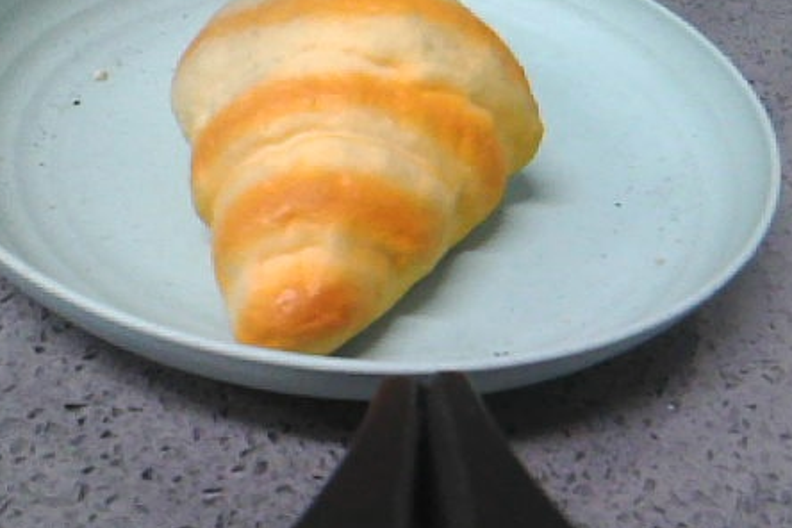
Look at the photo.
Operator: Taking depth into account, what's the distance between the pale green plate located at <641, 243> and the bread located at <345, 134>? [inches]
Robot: 3.2
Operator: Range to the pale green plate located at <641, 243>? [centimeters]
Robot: 21.1
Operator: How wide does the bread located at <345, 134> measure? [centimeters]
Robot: 7.6
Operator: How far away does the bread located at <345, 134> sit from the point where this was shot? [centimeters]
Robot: 16.9
